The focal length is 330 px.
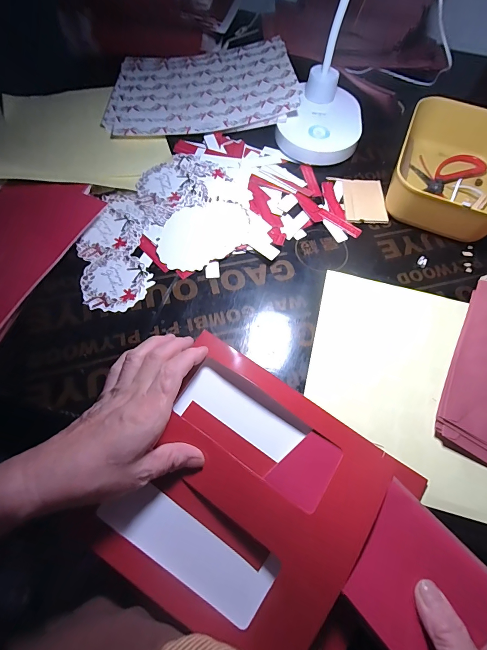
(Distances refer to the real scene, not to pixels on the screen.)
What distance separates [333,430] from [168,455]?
14.2 cm

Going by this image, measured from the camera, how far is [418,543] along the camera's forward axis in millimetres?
250

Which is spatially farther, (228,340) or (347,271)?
(347,271)

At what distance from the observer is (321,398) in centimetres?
31.3

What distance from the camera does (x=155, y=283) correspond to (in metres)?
0.36

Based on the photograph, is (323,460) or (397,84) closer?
(323,460)

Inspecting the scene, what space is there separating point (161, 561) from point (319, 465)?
5.90 inches

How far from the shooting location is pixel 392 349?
34.3 cm

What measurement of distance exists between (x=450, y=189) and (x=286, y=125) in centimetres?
23.6

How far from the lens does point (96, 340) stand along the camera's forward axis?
0.33 m

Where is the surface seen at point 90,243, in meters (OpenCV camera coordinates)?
(-0.177, -0.094, 0.380)

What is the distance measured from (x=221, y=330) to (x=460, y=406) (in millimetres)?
237

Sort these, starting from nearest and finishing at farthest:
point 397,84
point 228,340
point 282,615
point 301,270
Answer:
point 282,615 < point 228,340 < point 301,270 < point 397,84

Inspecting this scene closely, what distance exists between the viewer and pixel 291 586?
0.24 metres

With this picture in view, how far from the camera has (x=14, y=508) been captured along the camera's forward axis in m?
0.21

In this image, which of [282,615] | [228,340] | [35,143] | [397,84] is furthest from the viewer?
[397,84]

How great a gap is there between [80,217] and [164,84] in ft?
1.02

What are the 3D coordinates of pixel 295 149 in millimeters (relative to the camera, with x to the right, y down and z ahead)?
(72, -242, 454)

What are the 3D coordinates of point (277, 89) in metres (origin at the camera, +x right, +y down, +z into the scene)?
(0.049, -0.339, 0.473)

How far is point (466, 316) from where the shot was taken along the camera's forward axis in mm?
356

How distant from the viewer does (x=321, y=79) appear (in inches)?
18.25

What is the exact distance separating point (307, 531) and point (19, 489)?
0.20 m

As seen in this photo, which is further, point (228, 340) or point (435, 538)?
point (228, 340)
